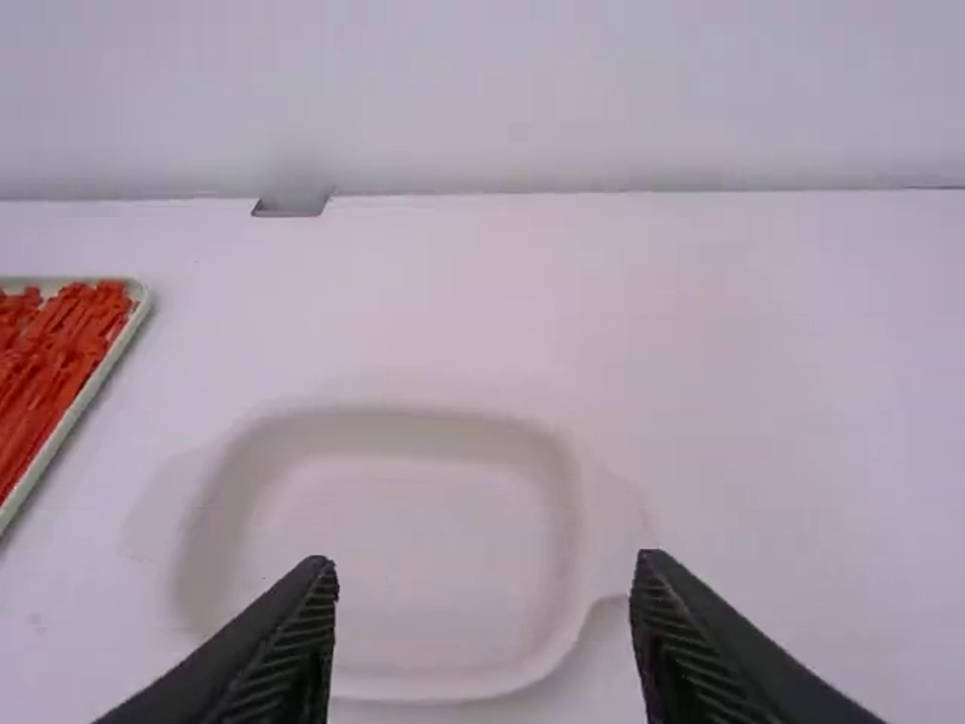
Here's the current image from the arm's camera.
> how much further forward from fingertips to the tray at <110, 358>
284 millimeters
> How far left or right should I steer the arm to line up with the tray at <110, 358>?
left 252 millimeters
> Left or right: which way must the jaws travel to line up with the dish at <394, 515>?
left
